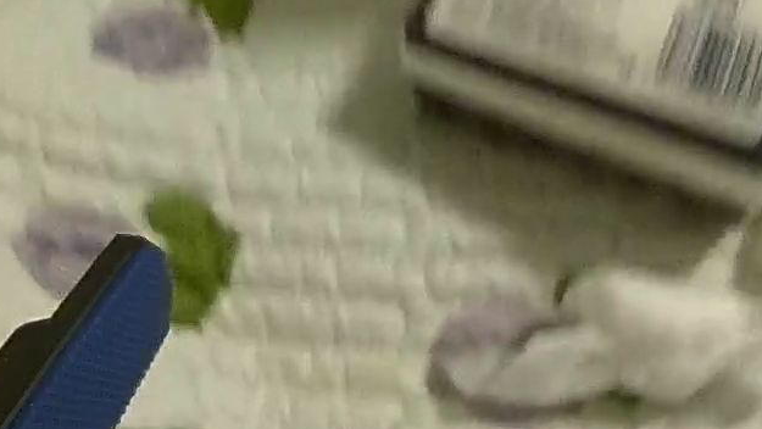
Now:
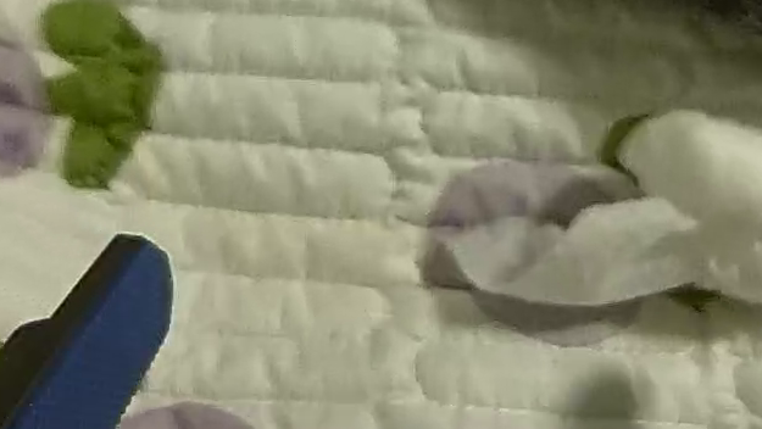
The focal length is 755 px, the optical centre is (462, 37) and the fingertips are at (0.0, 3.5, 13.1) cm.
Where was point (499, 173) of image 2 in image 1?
[480, 315]
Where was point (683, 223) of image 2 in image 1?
[606, 342]
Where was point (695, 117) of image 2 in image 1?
[617, 268]
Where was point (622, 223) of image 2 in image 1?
[562, 343]
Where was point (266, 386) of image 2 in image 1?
out of view
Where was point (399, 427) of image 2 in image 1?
out of view
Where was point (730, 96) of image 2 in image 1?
[647, 252]
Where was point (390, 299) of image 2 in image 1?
[404, 403]
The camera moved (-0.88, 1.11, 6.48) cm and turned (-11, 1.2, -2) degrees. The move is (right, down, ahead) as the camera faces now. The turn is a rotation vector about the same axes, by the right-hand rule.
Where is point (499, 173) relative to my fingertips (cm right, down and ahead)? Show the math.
Same point in image 1: (480, 315)
Lens distortion: small
Corrected for the turn = (480, 315) rotated by (11, -1.2, 2) degrees = (457, 160)
Disparity in x = 457 - 499 = -42 px
Pixels from centre = 457 - 462 = -5 px
Depth = (focal length · move right - pixels from centre · move ahead) / disparity = (755 · (-0.88) - (-5) · 6.48) / (-42) = (-664.4 - (-32.4)) / (-42) = -632 / (-42) = 15.0 cm
Right of the camera = (x - centre x) · depth / focal length = (499 - 462) · 15.0 / 755 = 0.7 cm
Down from the camera = (y - centre y) · depth / focal length = (173 - 37) · 15.0 / 755 = 2.7 cm
From the fingertips = (right, down, depth) - fingertips = (0.7, 2.7, 15.0) - (0.0, 3.5, 13.1) = (0.7, -0.8, 1.9) cm
Would the fingertips close on that exact spot? no
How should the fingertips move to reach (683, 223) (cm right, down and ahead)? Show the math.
Same point in image 1: (606, 342)
Lens distortion: large, but it has little effect on this depth
Corrected for the turn = (606, 342) rotated by (11, -1.2, 2) degrees = (574, 187)
Disparity in x = 574 - 683 = -109 px
Pixels from centre = 574 - 462 = 112 px
Depth = (focal length · move right - pixels from centre · move ahead) / disparity = (755 · (-0.88) - 112 · 6.48) / (-109) = (-664.4 - 725.76) / (-109) = -1390.16 / (-109) = 12.8 cm
Right of the camera ≈ 4.0 cm
Down from the camera ≈ 3.3 cm
From the fingertips = (right, down, depth) - fingertips = (4.0, 3.3, 12.8) - (0.0, 3.5, 13.1) = (4.0, -0.2, -0.3) cm
Would the fingertips close on that exact spot? maybe
